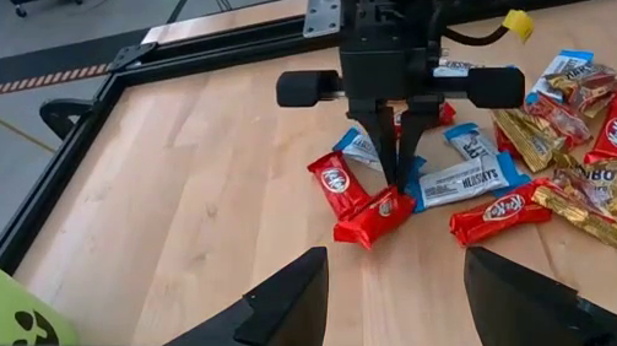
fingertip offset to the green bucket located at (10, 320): Left: 24.4 centimetres, down: 10.8 centimetres, forward: 12.2 centimetres
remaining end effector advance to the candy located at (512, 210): 18.8 centimetres
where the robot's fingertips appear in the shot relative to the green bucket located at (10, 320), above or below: Above
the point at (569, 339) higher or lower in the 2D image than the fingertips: Lower
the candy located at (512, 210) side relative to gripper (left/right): Right
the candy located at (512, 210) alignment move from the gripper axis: Right: 10.5 centimetres, down: 5.4 centimetres
